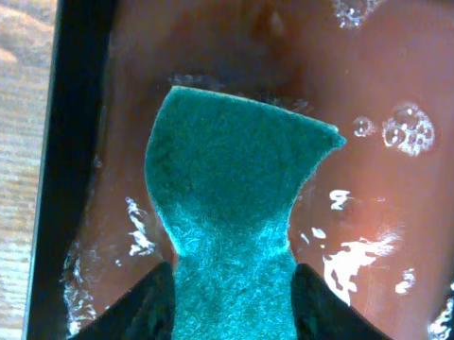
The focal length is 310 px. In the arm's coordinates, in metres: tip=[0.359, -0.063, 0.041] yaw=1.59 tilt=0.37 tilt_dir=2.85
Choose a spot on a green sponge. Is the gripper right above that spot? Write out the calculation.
Green sponge: pixel (237, 150)
Going straight down, the gripper lands at: (226, 262)
Offset right in the image: about 0.004 m
Offset up in the image: about 0.039 m
Image right, in the arm's axes = (cos(yaw), sin(yaw)) = (cos(1.59), sin(1.59)) = (-0.019, 1.000)
Image up, in the arm's axes = (-sin(yaw), cos(yaw)) = (-1.000, -0.019)
Move = offset right * image right + offset up * image up = 0.004 * (-0.019, 1.000) + 0.039 * (-1.000, -0.019) = (-0.039, 0.003) m
Goal = tip + move = (0.359, -0.063) + (-0.039, 0.003) = (0.320, -0.060) m
Length of the move = sqrt((-0.039)^2 + 0.003^2) = 0.039 m
Lined up (within 0.02 m)? 0.039 >= 0.02, so no
